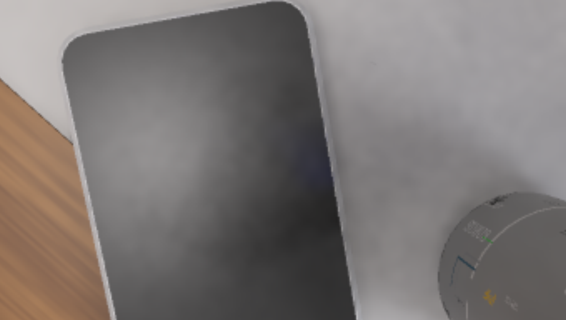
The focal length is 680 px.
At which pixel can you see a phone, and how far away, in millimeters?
(225, 227), 203 millimeters

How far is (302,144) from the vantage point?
0.202 meters

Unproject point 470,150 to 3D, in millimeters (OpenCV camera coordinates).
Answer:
(59, -3, 214)

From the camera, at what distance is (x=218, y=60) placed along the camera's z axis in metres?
0.199

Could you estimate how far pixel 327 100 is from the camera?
0.693 feet

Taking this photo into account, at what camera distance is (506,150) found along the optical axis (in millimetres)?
215

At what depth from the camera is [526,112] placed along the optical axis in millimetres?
214

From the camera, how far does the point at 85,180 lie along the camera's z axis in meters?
0.201

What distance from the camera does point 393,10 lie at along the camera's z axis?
210 millimetres

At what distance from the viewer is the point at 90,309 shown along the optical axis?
21.2 centimetres
